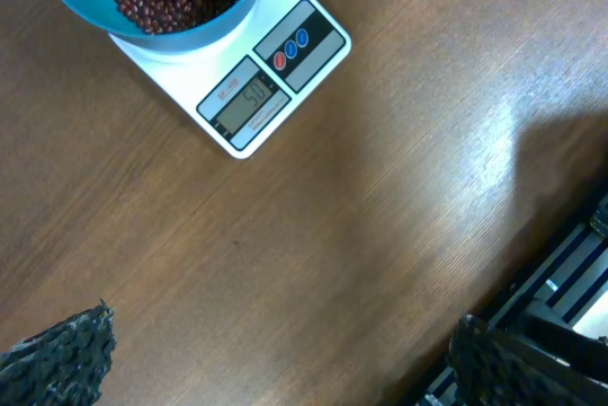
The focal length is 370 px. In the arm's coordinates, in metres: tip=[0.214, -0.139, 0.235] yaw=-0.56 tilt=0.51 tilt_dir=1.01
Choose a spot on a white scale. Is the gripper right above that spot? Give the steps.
White scale: pixel (239, 86)
Spot straight below the gripper: (287, 253)
Error right in the image: about -0.045 m
Error up in the image: about 0.149 m
Image right, in the arm's axes = (cos(yaw), sin(yaw)) = (cos(-0.56), sin(-0.56)) = (0.847, -0.531)
Image up, in the arm's axes = (-sin(yaw), cos(yaw)) = (0.531, 0.847)
Move = error right * image right + error up * image up = -0.045 * (0.847, -0.531) + 0.149 * (0.531, 0.847) = (0.041, 0.150) m
Goal = tip + move = (0.214, -0.139) + (0.041, 0.150) = (0.255, 0.011) m
Distance to move = sqrt(0.041^2 + 0.150^2) = 0.156 m
Lined up (within 0.02 m)? 0.156 >= 0.02, so no
